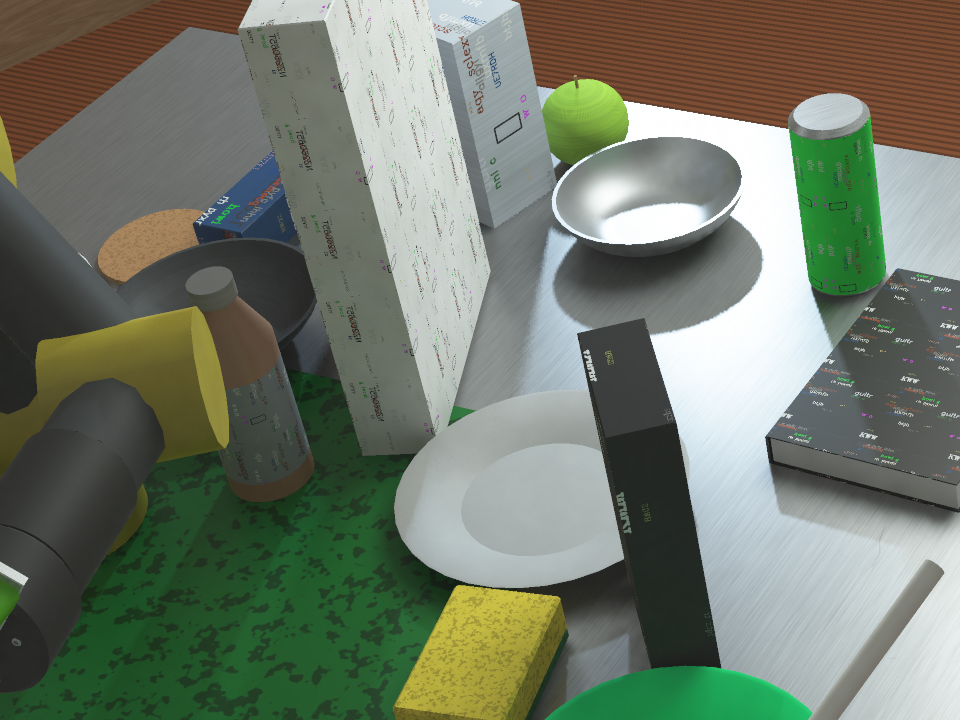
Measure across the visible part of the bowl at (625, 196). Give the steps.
Real size ≈ 13.6 cm
Edge pixels: (552, 196), (740, 196)
Size in the image = 740 - 552 = 188 px
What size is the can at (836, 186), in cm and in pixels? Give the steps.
Real size ≈ 14.0 cm
Edge pixels: (825, 94), (851, 296)
Size in the image = √((851 - 825)² + (296 - 94)²) = 204 px
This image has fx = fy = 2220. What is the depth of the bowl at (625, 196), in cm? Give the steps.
Depth = focal length × real size / size in the image = 2220 × 13.6 / 188 = 160.6 cm
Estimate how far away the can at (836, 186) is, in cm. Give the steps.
Depth = focal length × real size / size in the image = 2220 × 14.0 / 204 = 152.4 cm
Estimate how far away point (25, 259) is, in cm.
121.6
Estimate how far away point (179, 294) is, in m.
1.641
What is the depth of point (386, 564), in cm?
137.5
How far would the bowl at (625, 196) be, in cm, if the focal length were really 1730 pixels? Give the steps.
Depth = focal length × real size / size in the image = 1730 × 13.6 / 188 = 125.1 cm
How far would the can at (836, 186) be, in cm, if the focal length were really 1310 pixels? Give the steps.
Depth = focal length × real size / size in the image = 1310 × 14.0 / 204 = 89.9 cm
